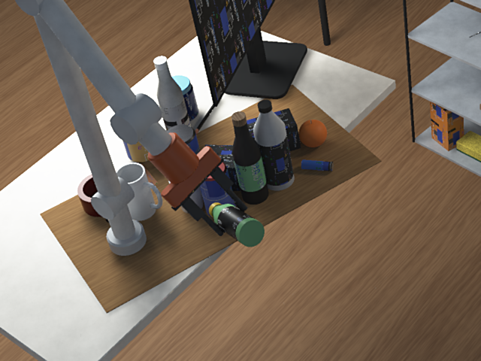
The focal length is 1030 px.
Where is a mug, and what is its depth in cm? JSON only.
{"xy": [141, 191], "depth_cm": 224.4}
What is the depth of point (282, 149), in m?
2.222
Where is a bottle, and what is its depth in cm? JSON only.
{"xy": [273, 147], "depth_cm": 220.8}
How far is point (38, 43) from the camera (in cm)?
441.0
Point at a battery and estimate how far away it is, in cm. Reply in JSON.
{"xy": [317, 165], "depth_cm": 230.6}
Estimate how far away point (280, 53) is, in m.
2.647
